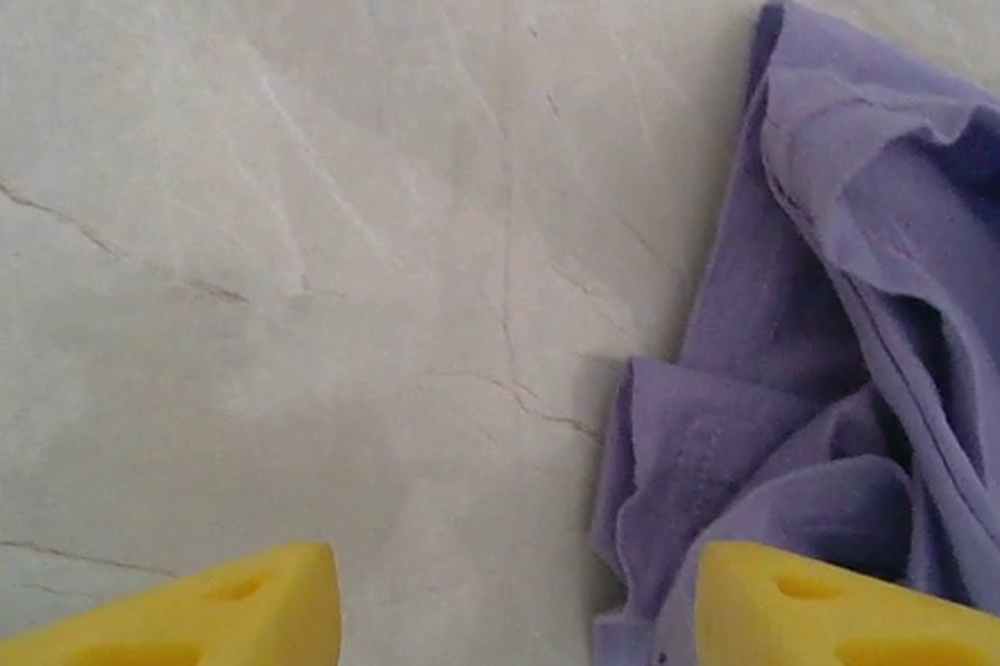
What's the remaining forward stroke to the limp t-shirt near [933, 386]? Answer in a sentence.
To be level with the limp t-shirt near [933, 386], the gripper must still advance 2.6 in.
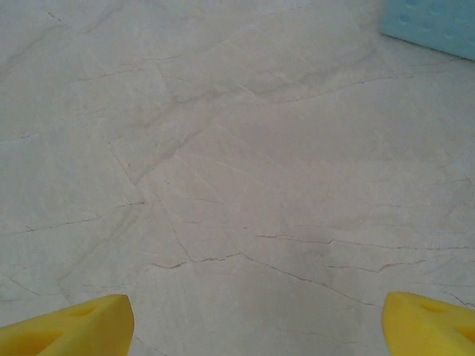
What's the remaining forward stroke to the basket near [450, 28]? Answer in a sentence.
To be level with the basket near [450, 28], the gripper must still advance 5.7 in.
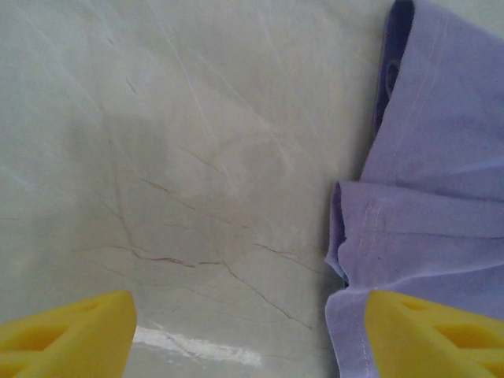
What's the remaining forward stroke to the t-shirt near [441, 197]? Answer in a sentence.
To be level with the t-shirt near [441, 197], the gripper must still advance 2.8 in.
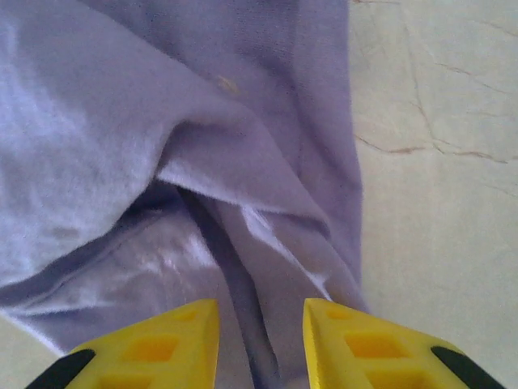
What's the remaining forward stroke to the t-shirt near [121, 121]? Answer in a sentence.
To be level with the t-shirt near [121, 121], the gripper must still advance 0.2 in.
